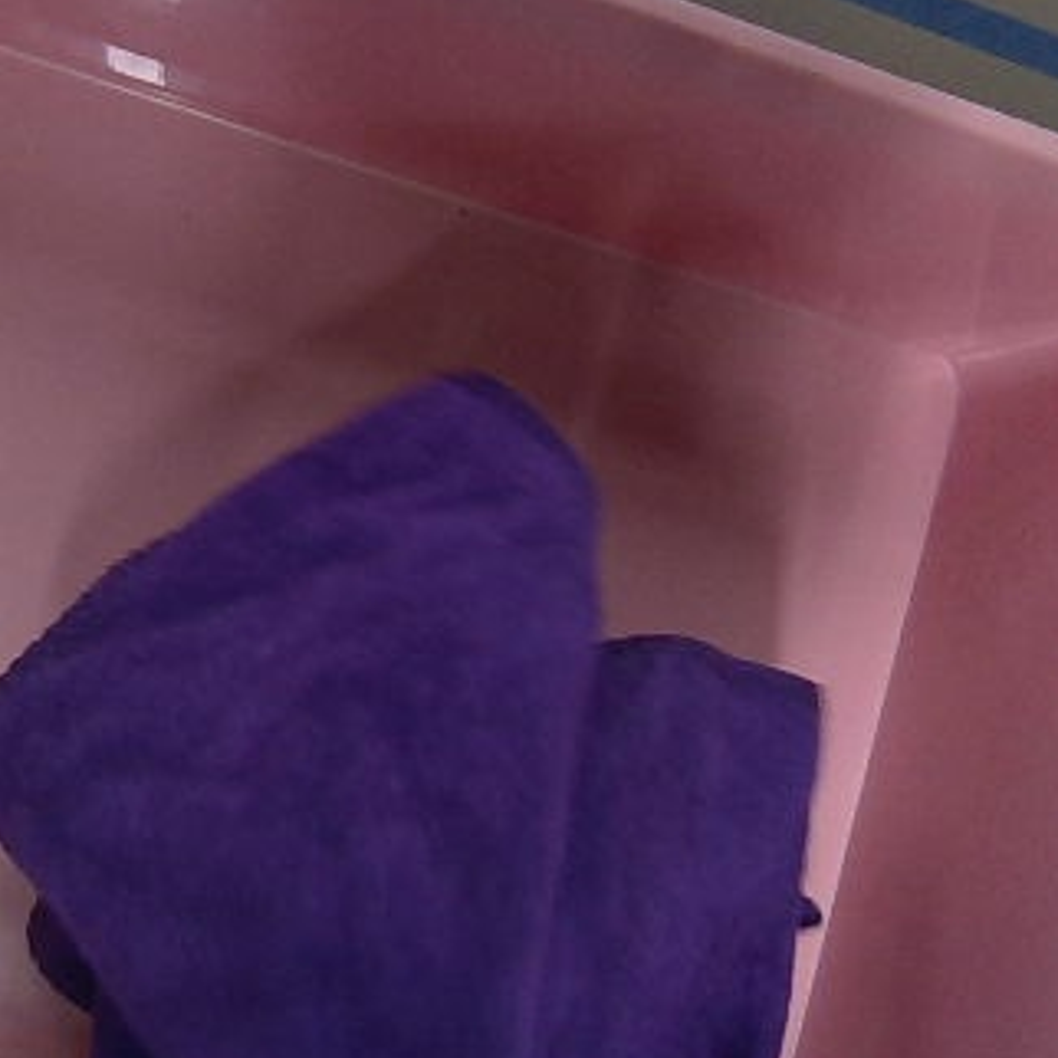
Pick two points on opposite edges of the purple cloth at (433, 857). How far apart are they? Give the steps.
True span ≈ 16.1 cm
Edge pixels: (18, 857), (800, 857)
Span in the image = 800 − 18 = 782 px
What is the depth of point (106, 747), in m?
0.28
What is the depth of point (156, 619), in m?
0.29
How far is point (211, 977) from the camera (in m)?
0.26
